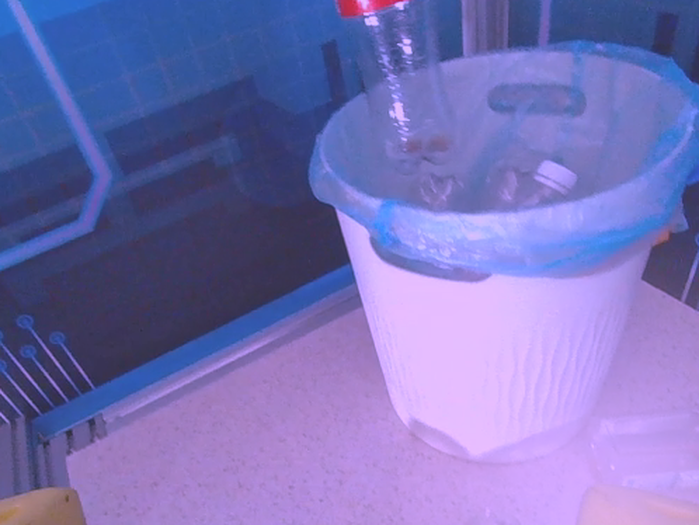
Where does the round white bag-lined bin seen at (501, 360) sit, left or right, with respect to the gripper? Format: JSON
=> {"result": "right"}
